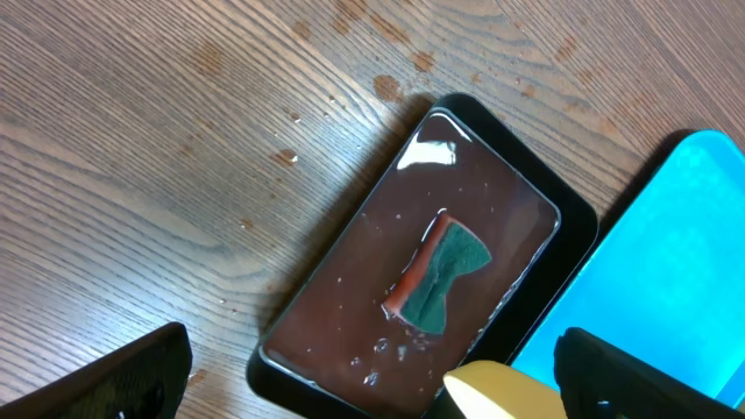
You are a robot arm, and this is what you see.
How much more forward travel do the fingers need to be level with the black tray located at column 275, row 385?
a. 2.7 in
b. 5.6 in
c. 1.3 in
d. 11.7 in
b. 5.6 in
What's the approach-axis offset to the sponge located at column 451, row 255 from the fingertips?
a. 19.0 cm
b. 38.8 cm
a. 19.0 cm
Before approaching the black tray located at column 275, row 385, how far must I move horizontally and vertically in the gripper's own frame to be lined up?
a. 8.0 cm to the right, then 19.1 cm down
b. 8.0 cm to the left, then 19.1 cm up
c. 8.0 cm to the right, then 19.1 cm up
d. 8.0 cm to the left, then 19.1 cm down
d. 8.0 cm to the left, then 19.1 cm down
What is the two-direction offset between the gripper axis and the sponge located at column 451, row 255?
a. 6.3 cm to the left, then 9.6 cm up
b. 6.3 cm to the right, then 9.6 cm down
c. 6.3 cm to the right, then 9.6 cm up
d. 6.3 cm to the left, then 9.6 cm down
b. 6.3 cm to the right, then 9.6 cm down
